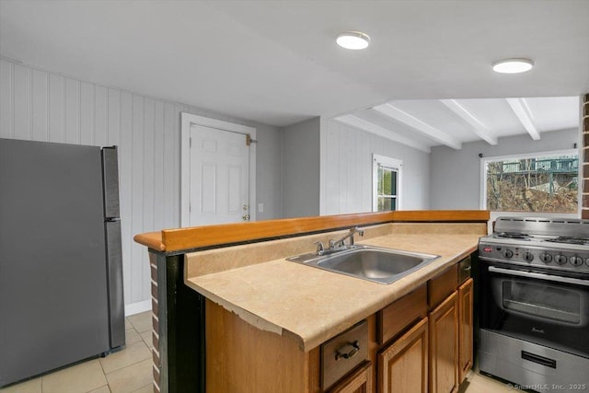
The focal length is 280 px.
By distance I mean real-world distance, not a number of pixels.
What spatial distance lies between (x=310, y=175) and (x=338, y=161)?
53cm

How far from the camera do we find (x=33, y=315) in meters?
1.85

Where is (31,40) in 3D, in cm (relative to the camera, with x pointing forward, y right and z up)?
(191, -178, 105)

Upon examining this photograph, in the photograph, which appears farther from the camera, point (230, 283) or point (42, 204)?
point (42, 204)

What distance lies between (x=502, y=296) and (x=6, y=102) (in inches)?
151

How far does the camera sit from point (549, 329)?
66.1 inches

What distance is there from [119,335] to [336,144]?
3.24 meters

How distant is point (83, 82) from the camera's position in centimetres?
254

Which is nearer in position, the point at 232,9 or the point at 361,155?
the point at 232,9

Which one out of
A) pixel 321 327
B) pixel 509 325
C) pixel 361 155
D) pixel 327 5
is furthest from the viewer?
pixel 361 155

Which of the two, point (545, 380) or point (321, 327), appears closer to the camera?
point (321, 327)

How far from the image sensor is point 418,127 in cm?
448

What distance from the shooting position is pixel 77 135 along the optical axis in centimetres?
251

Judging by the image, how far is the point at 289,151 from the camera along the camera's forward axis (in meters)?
4.08

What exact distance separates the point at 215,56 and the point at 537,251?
8.21 ft

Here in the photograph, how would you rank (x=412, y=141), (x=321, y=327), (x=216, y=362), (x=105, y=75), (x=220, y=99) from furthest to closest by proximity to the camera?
(x=412, y=141)
(x=220, y=99)
(x=105, y=75)
(x=216, y=362)
(x=321, y=327)

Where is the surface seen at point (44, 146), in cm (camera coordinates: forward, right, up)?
(188, -166, 33)

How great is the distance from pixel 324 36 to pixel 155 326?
179cm

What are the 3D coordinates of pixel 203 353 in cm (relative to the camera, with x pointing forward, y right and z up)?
(110, -35, -61)

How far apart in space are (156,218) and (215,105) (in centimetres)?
141

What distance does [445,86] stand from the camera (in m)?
2.49

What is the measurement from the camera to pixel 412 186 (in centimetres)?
611

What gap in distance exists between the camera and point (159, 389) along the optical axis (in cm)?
110
